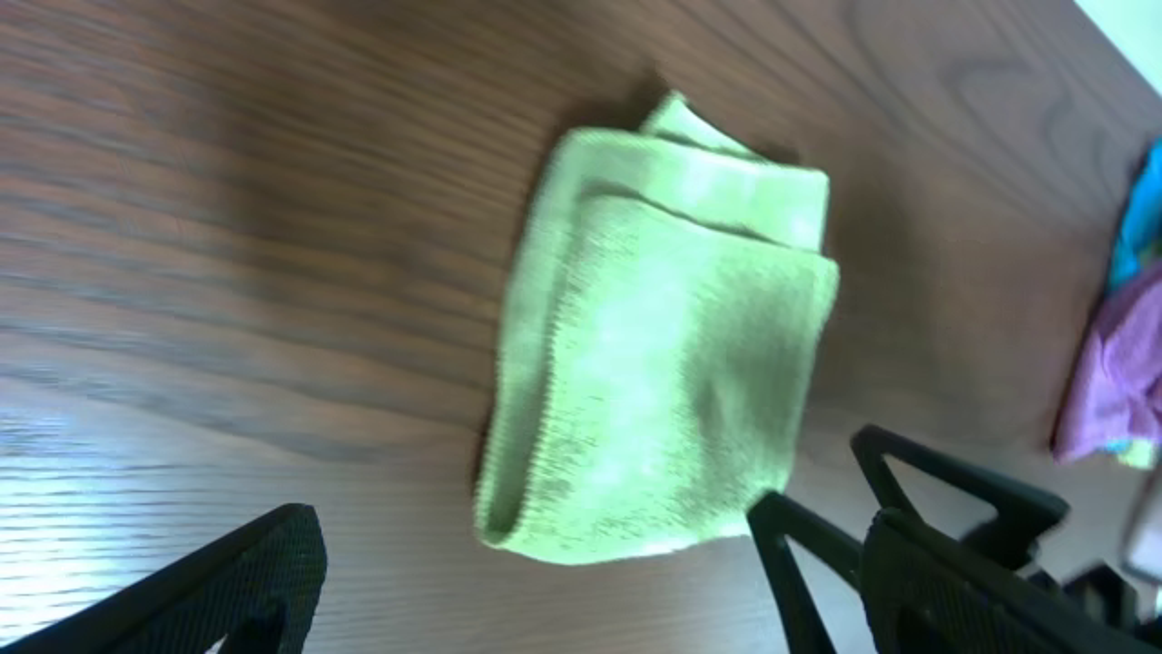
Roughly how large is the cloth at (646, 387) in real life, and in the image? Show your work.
Actual size ≈ 19.1 cm
Edges: (603, 560), (711, 130)
Size in the image = √((711 - 603)² + (560 - 130)²) = 443 px
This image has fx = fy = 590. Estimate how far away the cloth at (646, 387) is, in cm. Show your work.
Depth = focal length × actual size / size in the image = 590 × 19.1 / 443 = 25.4 cm
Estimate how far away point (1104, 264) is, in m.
0.523
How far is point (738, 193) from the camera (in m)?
0.266
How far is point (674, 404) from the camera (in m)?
0.258
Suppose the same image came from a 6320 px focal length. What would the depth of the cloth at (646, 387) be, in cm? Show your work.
Depth = focal length × actual size / size in the image = 6320 × 19.1 / 443 = 272.5 cm
